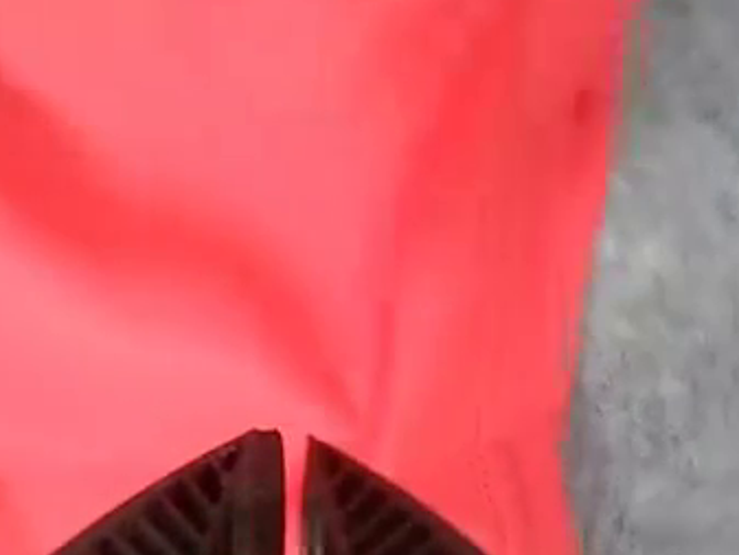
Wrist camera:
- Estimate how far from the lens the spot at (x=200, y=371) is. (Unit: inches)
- about 7.4 in
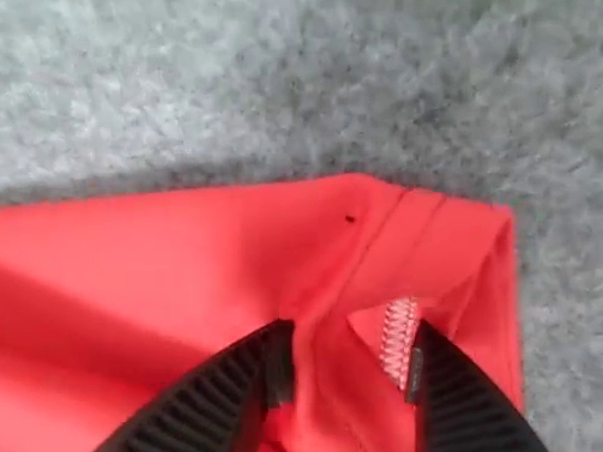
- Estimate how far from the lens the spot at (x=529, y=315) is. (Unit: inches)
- about 4.8 in
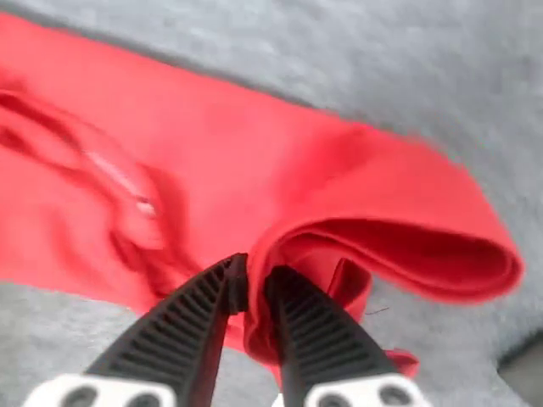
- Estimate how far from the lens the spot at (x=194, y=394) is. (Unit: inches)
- about 3.1 in
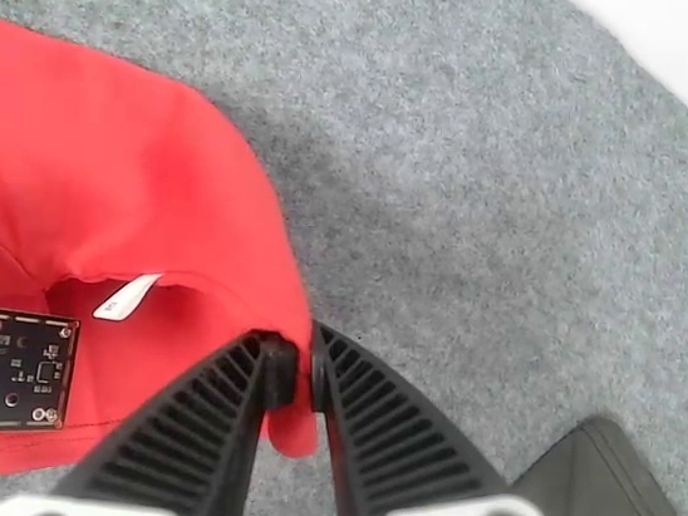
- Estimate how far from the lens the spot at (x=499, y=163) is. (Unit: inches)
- about 13.7 in
